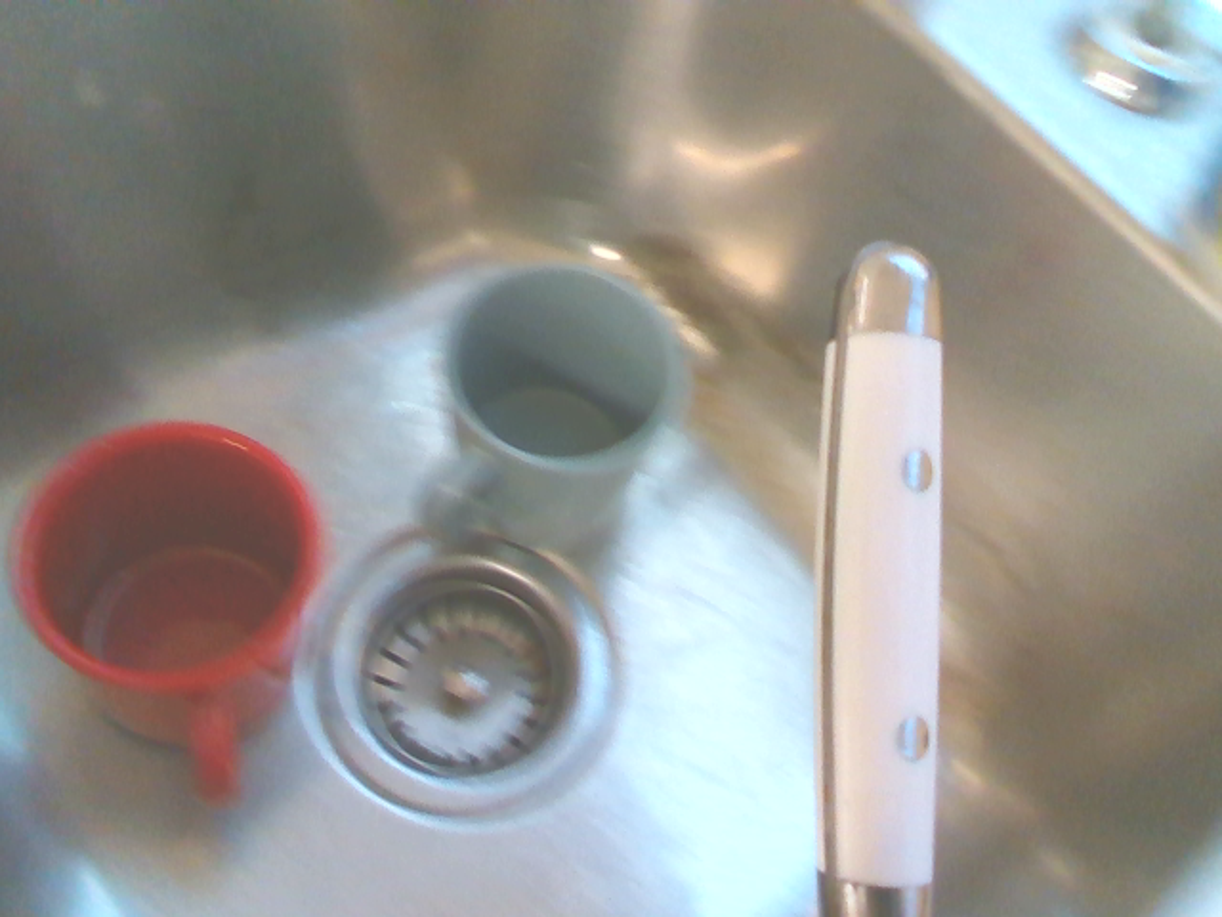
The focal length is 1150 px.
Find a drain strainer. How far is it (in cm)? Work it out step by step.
Location: (461, 669)
Edges: (304, 661), (614, 690)
Span in pixels = √((614 − 304)² + (690 − 661)²) = 311 px
Real span ≈ 11.8 cm
Distance = focal length × real span / span in pixels = 1150 × 11.8 / 311 = 43.6 cm
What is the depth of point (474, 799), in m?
0.425
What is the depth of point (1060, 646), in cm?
43.6
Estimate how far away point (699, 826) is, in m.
0.429
